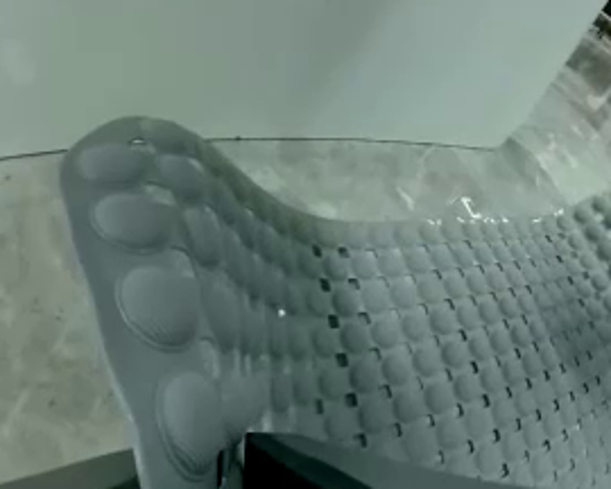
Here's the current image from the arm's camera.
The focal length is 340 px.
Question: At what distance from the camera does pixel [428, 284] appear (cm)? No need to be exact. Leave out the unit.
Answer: 29

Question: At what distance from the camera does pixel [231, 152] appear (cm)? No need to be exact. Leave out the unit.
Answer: 31

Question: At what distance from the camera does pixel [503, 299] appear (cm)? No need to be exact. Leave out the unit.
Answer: 30

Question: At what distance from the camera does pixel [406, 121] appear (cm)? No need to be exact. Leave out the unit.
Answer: 37

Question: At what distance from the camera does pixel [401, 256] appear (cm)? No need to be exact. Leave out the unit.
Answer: 29

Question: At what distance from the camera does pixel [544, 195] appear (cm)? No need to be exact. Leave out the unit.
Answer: 43

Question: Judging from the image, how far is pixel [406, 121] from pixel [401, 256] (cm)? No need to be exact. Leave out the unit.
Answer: 17

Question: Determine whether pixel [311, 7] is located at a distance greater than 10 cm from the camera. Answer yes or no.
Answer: Yes.

